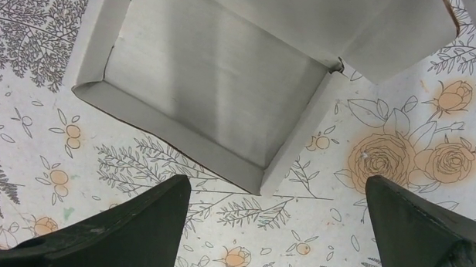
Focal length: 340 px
the paper box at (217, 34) along-axis offset from the fingertips	87 mm
the paper box L/R of the gripper	Left
